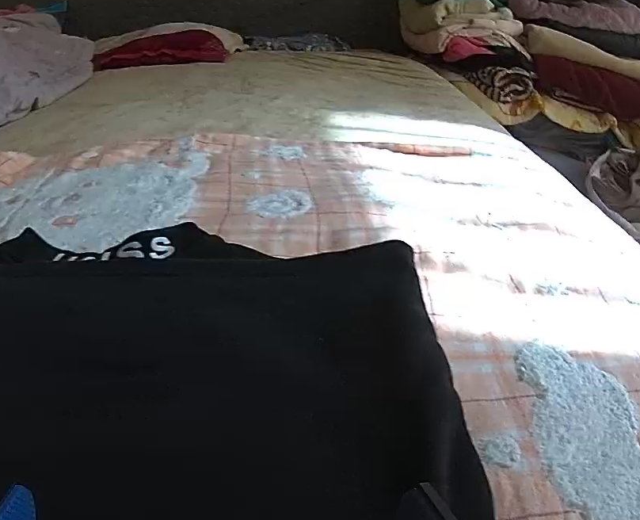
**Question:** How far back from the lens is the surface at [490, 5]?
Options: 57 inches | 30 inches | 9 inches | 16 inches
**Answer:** 57 inches

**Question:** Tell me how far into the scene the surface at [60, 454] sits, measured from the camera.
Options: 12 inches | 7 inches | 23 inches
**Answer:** 7 inches

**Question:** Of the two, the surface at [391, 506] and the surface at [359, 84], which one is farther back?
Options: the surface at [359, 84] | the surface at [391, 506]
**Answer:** the surface at [359, 84]

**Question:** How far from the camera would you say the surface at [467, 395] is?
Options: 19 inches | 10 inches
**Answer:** 10 inches

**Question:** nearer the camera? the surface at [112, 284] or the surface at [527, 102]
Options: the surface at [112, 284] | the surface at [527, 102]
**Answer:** the surface at [112, 284]

